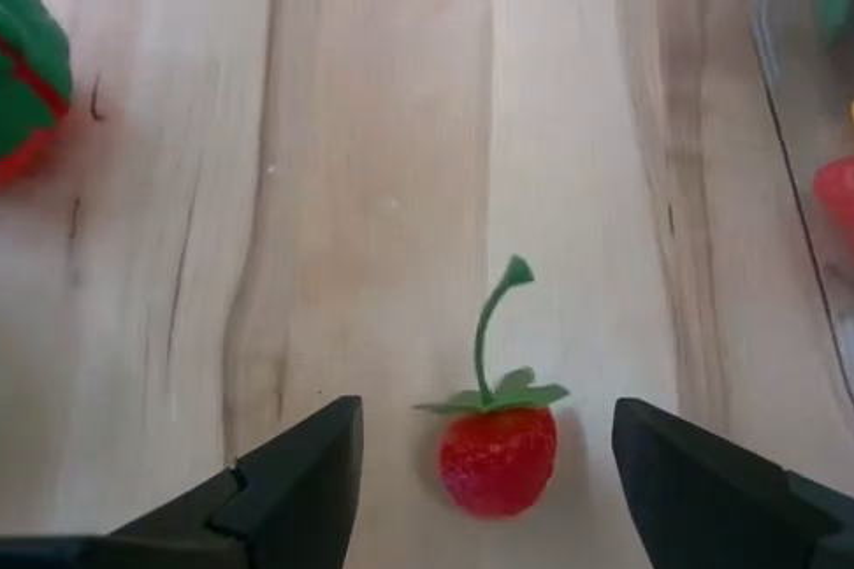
[request] What lateral correction lines the TCP up with the small red toy strawberry at x=498, y=441?
[reply] Best guess: 0.1 cm to the right.
